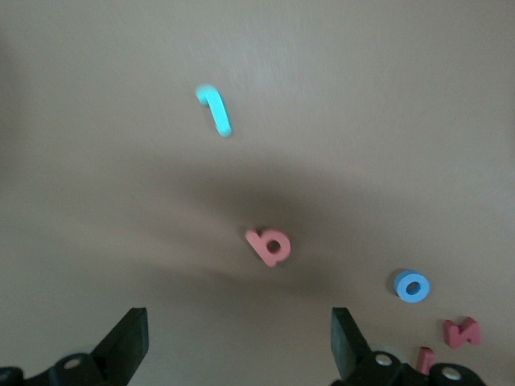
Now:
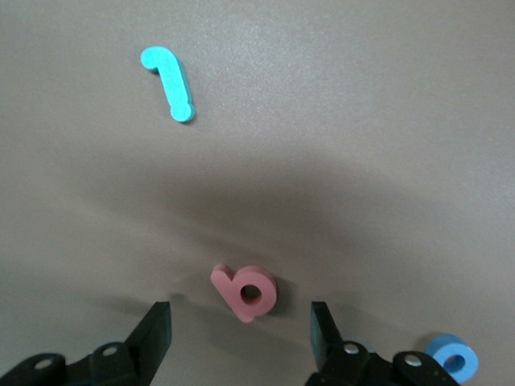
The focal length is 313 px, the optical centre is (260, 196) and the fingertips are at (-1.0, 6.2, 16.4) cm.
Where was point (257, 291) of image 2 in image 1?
[278, 244]
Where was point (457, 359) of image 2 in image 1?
[415, 286]
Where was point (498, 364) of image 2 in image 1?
[444, 288]
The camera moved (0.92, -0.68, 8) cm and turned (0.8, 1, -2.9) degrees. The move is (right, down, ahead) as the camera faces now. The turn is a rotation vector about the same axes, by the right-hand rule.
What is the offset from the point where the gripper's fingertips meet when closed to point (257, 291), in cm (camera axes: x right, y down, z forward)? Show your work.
In image 1: (278, 244)
Lens distortion: small
Without the rotation = (278, 244) rotated by (-0.8, -1, 2.9) degrees = (270, 249)
Disparity in y = 249 − 291 = -42 px
Pixels from centre = 249 − 196 = 53 px
Depth = (focal length × move down − pixels from centre × move ahead) ÷ disparity = (313 × (-0.68) − 53 × 8) ÷ (-42) = (-212.84 − 424) ÷ (-42) = -636.84 ÷ (-42) = 15.2 cm
Right of the camera = (x − centre x) × depth ÷ focal length = (257 − 260) × 15.2 ÷ 313 = -0.1 cm
Down from the camera = (y − centre y) × depth ÷ focal length = (291 − 196) × 15.2 ÷ 313 = 4.6 cm
From the fingertips = (right, down, depth) − fingertips = (-0.1, 4.6, 15.2) − (-1.0, 6.2, 16.4) = (0.9, -1.6, -1.2) cm
Between the fingers? maybe
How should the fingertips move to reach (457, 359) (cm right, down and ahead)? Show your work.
In image 1: (415, 286)
Lens distortion: small
Without the rotation = (415, 286) rotated by (-0.8, -1, 2.9) degrees = (404, 298)
Disparity in y = 298 − 359 = -61 px
Pixels from centre = 298 − 196 = 102 px
Depth = (focal length × move down − pixels from centre × move ahead) ÷ disparity = (313 × (-0.68) − 102 × 8) ÷ (-61) = (-212.84 − 816) ÷ (-61) = -1028.84 ÷ (-61) = 16.9 cm
Right of the camera ≈ 10.8 cm
Down from the camera ≈ 8.9 cm
From the fingertips = (right, down, depth) − fingertips = (10.8, 8.9, 16.9) − (-1.0, 6.2, 16.4) = (11.8, 2.7, 0.5) cm
Between the fingers? no
